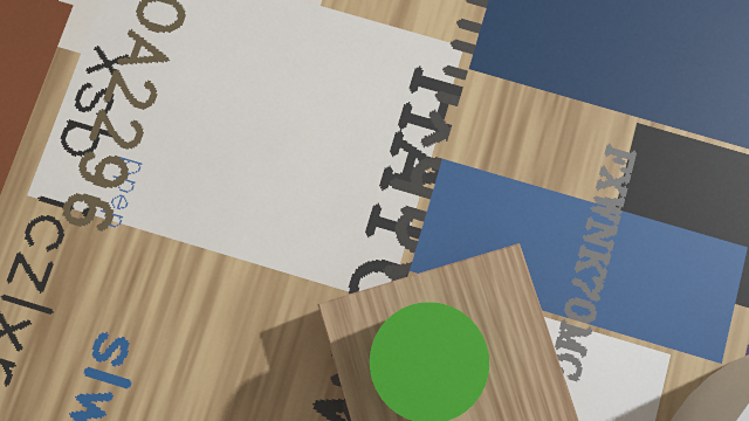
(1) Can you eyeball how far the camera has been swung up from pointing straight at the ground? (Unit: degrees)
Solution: Around 11 deg
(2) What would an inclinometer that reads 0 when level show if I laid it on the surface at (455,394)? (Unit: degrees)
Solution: Around 0 deg
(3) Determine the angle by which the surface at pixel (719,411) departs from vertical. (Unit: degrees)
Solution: Around 0 deg
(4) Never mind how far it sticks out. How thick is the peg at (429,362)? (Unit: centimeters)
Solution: Around 3 cm
